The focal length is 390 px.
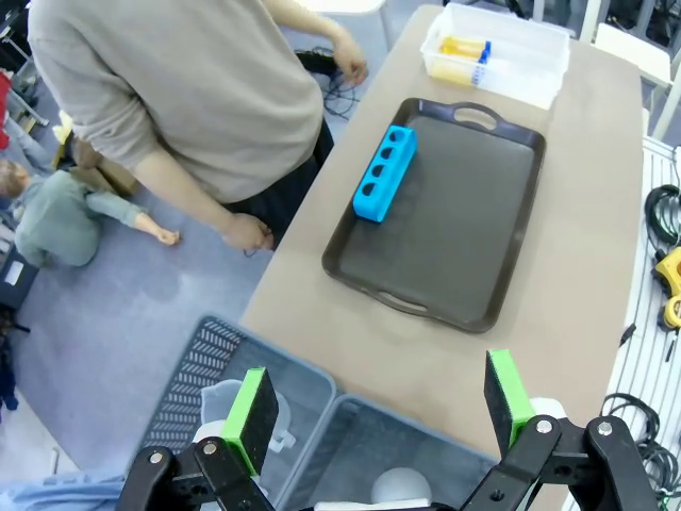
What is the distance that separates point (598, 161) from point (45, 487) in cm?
181.5

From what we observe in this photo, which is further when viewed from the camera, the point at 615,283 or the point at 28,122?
the point at 28,122

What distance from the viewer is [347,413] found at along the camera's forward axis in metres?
0.484

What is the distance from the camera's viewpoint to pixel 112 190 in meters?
1.952

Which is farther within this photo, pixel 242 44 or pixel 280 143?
pixel 280 143

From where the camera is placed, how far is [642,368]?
57.5 cm

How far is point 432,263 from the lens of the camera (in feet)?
1.976

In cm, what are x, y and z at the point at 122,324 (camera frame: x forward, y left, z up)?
(177.5, 114.7, -32.7)

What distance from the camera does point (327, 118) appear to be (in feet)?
6.329

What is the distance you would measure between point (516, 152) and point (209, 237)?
154.9 cm

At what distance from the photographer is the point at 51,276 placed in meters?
2.054

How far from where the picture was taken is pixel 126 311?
1.799 m

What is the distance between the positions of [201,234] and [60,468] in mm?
1627

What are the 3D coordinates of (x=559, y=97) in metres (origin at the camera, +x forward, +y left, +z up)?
(0.672, -0.454, 0.344)

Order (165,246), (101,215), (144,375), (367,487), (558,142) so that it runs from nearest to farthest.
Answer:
(367,487), (558,142), (144,375), (165,246), (101,215)

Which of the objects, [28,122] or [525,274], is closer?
[525,274]

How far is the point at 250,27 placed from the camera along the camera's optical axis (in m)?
0.553

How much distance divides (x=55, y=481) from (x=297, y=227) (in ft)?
4.285

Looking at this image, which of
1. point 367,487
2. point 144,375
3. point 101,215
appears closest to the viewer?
point 367,487

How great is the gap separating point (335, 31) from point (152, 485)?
806mm

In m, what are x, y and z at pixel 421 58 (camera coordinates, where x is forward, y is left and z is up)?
(0.776, -0.178, 0.457)

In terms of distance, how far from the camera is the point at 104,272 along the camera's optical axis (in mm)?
1933

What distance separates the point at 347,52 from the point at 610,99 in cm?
58.1
